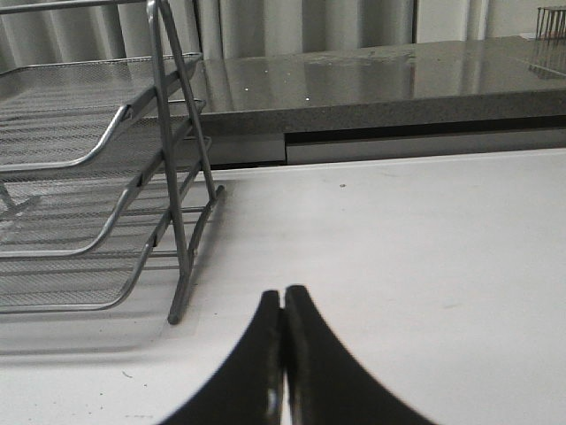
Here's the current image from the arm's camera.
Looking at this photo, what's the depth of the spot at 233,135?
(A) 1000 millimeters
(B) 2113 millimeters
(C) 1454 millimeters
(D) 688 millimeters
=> (D) 688 millimeters
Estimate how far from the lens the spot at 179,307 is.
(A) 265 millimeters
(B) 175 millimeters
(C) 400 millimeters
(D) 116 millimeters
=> (C) 400 millimeters
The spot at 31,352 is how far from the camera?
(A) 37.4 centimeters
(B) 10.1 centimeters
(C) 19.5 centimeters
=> (A) 37.4 centimeters
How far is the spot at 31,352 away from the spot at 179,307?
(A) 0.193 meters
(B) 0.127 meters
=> (B) 0.127 meters
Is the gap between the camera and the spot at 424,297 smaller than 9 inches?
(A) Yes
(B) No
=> (B) No
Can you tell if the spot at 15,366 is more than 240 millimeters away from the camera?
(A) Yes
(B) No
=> (A) Yes
